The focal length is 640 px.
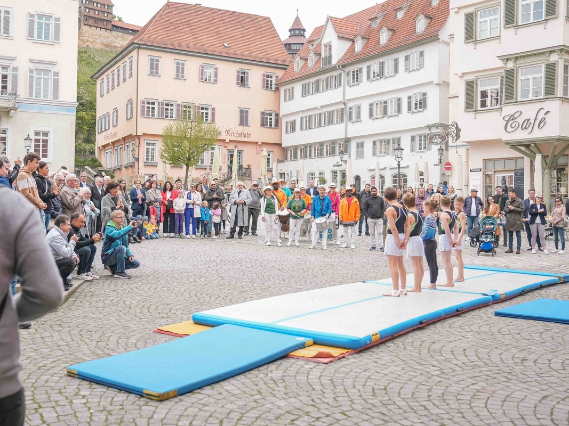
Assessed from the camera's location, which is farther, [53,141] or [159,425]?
[53,141]

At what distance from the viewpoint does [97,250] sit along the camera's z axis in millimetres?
17273

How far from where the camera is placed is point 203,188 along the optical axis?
73.9ft

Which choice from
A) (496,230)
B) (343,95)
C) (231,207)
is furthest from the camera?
(343,95)

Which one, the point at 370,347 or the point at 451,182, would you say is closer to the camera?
the point at 370,347

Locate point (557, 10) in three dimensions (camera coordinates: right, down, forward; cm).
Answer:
(1251, -931, 2895)

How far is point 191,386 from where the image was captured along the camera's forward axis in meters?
5.37

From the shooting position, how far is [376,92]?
47986 mm

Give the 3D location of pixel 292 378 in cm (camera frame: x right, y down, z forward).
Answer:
(7, 152, 584)

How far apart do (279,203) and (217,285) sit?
9.79m

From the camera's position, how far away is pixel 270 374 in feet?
19.6

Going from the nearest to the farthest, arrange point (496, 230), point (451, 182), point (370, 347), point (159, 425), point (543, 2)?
1. point (159, 425)
2. point (370, 347)
3. point (496, 230)
4. point (543, 2)
5. point (451, 182)

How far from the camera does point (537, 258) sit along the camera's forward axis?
1781cm

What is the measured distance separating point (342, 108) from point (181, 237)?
32.3m

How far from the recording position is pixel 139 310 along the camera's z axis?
29.7 ft

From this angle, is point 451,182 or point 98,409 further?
point 451,182

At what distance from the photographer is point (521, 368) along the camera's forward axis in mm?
6209

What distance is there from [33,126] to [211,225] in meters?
21.7

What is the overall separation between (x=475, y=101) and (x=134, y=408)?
103 ft

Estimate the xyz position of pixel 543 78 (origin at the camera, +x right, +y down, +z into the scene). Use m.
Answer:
(12.14, -6.33, 29.57)

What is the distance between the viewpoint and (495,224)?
18.6 m

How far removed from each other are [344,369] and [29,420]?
2.90 meters

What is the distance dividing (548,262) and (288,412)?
13.7m
